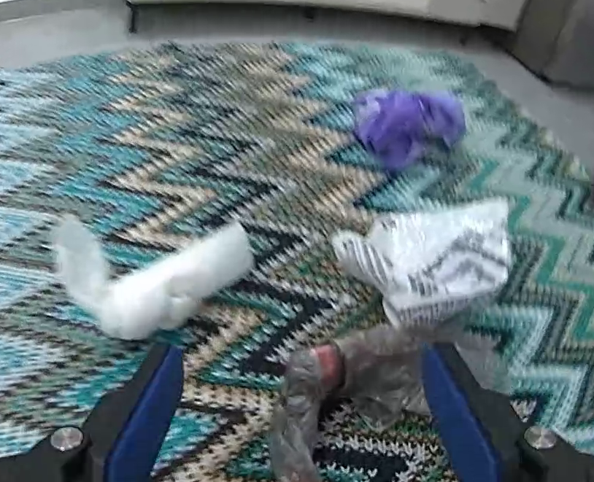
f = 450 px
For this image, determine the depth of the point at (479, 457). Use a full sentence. From the viewpoint of this photo, the point at (479, 457) is 3.0 in away.
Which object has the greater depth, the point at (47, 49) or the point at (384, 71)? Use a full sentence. Of the point at (47, 49) and the point at (384, 71), the more distant from the viewpoint is the point at (47, 49).
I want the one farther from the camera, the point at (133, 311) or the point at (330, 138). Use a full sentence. In this photo, of the point at (133, 311) and the point at (330, 138), the more distant one is the point at (330, 138).
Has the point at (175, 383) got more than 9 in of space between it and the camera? No.
